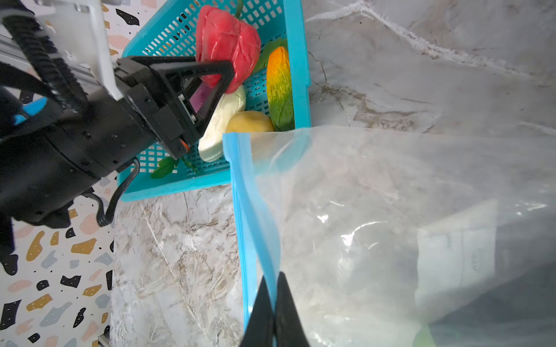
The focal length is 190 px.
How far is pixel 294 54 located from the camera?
164 mm

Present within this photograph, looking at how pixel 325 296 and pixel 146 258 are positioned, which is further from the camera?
pixel 146 258

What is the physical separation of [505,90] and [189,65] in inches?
10.81

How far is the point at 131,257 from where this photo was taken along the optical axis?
0.503 meters

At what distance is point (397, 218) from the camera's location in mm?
205

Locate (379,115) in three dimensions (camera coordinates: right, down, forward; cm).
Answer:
(12.0, -6.0, 22.1)

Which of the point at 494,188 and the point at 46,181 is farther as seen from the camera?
the point at 494,188

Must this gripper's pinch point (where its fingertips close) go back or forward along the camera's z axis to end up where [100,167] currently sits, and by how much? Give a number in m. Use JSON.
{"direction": "forward", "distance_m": 0.062}

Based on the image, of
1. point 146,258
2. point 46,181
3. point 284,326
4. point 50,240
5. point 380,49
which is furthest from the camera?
point 50,240

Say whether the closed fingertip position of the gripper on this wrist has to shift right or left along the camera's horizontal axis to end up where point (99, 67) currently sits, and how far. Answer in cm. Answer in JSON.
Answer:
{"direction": "left", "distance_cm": 11.4}

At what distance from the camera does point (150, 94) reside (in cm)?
15.8

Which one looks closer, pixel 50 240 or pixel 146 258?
pixel 146 258

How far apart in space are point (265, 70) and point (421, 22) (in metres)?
0.194

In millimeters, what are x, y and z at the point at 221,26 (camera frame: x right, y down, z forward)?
(-50, -131, 188)

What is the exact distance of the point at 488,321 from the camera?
164 millimetres

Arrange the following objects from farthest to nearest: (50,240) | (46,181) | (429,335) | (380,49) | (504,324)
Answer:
(50,240)
(380,49)
(429,335)
(504,324)
(46,181)

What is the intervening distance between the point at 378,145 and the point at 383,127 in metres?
0.019

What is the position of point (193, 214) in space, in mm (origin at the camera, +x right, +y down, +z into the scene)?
(-157, 78, 383)

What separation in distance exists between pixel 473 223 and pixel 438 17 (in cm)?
19.3

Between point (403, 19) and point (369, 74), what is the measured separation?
6.0 cm

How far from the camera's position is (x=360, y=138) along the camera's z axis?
0.230 m

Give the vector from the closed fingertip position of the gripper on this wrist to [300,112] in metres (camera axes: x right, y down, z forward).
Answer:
(0.023, -0.095, 0.063)

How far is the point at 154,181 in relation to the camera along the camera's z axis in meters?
0.352

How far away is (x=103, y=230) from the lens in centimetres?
60.4

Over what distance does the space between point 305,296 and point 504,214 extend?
0.697ft

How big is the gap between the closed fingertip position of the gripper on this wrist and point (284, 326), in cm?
3.2

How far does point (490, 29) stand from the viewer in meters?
0.177
